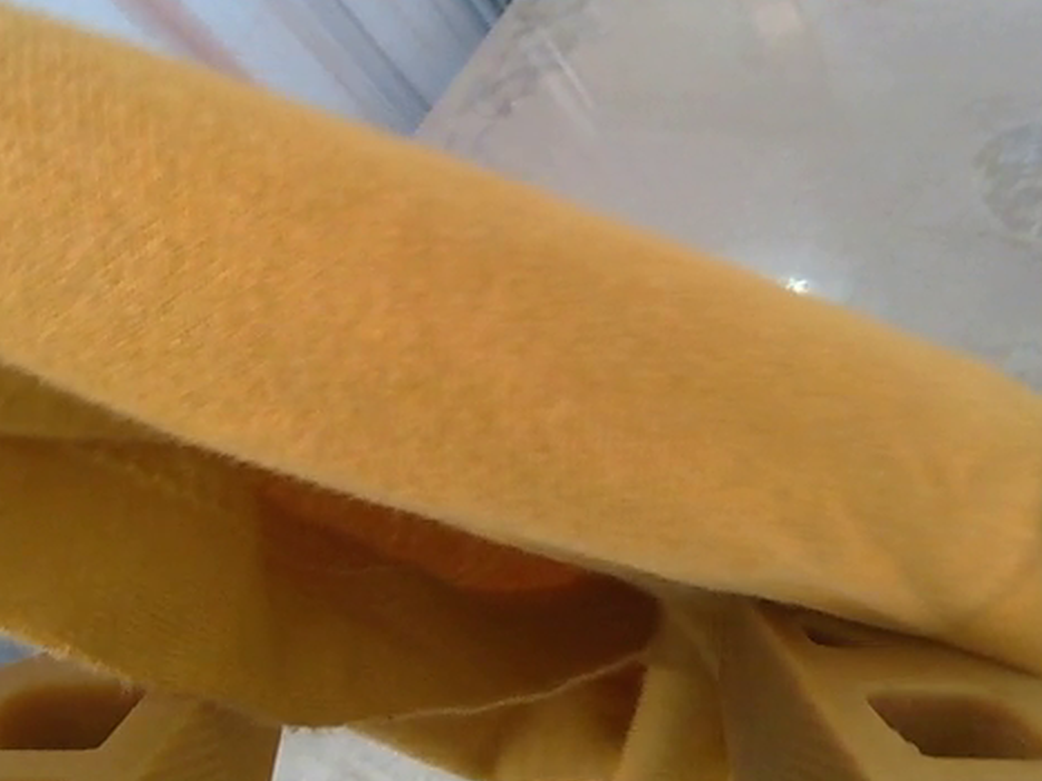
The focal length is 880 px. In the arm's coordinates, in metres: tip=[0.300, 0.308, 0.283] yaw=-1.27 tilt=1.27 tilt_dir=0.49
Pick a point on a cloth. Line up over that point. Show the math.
Cloth: pixel (204, 389)
Where the gripper would land: (505, 635)
Gap right in the image ≈ 0.006 m (measured parallel to the ground, though from here the point appears left of the landing spot)
Gap up in the image ≈ -0.002 m
Image right, in the arm's axes = (cos(yaw), sin(yaw)) = (cos(-1.27), sin(-1.27)) = (0.296, -0.955)
Image up, in the arm's axes = (-sin(yaw), cos(yaw)) = (0.955, 0.296)
Move = gap right * image right + gap up * image up = 0.006 * (0.296, -0.955) + (-0.002) * (0.955, 0.296) = (0.000, -0.006) m
New position = tip + move = (0.300, 0.308) + (0.000, -0.006) = (0.300, 0.302) m
Length of the move = sqrt(0.000^2 + (-0.006)^2) = 0.006 m
Lined up to begin with (within 0.02 m)? 0.006 < 0.02, so yes
